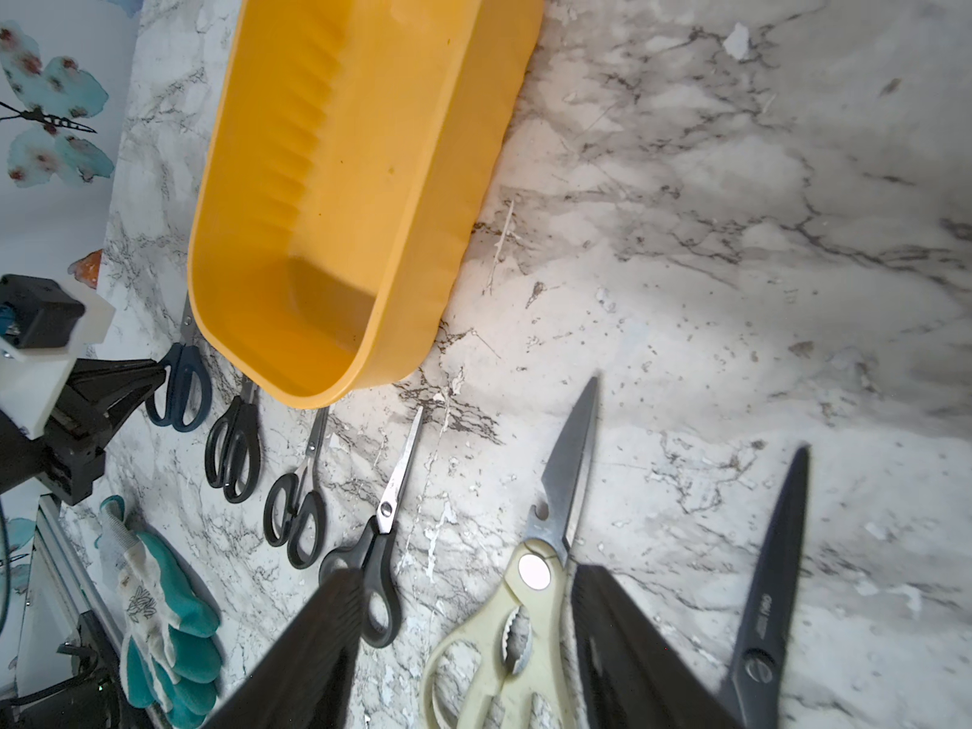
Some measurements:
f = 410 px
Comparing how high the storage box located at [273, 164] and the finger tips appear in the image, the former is higher.
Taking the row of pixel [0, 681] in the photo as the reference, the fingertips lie above it.
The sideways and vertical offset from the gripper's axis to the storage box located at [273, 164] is 116 millimeters left and 77 millimeters up.
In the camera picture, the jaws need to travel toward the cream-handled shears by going down.
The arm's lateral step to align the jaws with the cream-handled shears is 33 millimeters right.
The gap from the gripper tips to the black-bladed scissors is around 128 millimeters.
